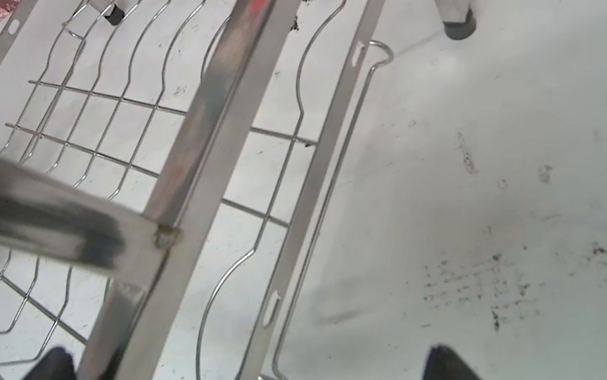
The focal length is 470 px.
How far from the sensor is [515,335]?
213mm

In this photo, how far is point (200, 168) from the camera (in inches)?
4.46

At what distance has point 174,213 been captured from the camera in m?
0.110

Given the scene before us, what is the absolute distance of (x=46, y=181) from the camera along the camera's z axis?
0.084 meters

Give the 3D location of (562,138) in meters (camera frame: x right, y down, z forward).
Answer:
(0.114, -0.024, 0.225)

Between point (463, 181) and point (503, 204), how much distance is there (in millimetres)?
19

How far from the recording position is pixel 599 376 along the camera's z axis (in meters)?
0.199

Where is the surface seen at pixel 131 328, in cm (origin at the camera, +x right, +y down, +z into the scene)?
(-3.7, 2.7, 10.4)

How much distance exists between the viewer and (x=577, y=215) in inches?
8.47

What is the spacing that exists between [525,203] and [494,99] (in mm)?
50

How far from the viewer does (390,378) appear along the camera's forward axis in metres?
0.228

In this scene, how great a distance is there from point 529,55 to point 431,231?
0.095 metres

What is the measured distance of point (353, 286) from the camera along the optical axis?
0.247m

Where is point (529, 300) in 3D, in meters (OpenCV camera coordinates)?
(0.090, 0.039, 0.214)

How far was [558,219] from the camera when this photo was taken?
0.715ft

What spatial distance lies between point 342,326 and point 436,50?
0.145 meters

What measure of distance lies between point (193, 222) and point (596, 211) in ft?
0.577

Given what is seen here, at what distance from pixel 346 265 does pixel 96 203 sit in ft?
0.564
